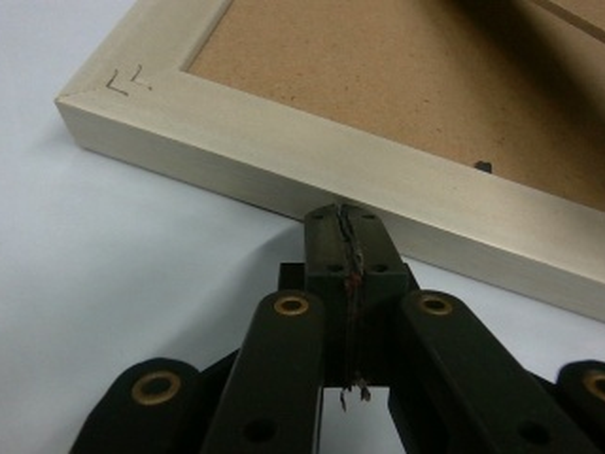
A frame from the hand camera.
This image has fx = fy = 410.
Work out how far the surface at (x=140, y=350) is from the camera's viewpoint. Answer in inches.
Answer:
Its depth is about 5.1 inches.
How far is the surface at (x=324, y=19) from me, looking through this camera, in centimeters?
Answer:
Estimated at 19.6 centimeters.
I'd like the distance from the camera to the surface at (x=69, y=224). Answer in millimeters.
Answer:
Around 145 millimeters.
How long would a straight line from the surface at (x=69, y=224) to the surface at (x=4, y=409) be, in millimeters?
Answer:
approx 60 millimeters
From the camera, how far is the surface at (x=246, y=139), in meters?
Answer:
About 0.124 meters from the camera.
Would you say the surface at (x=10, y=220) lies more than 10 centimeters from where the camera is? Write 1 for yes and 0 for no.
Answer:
1
